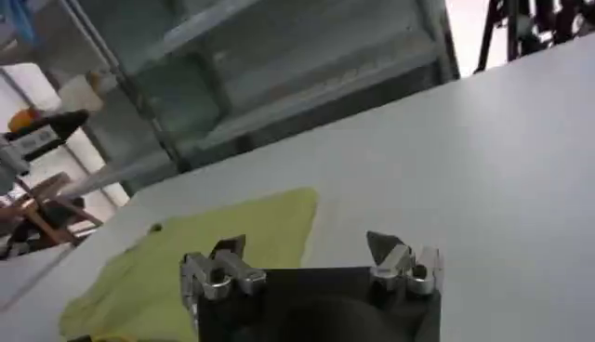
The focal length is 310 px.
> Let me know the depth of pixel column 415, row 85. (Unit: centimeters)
122.9 centimeters
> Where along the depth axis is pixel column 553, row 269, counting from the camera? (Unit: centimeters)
17.5 centimeters
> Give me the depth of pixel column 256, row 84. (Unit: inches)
55.3 inches
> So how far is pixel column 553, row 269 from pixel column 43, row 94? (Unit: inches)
106.1 inches
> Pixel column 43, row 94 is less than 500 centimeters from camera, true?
Yep
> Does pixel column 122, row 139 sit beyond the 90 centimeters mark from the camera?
Yep
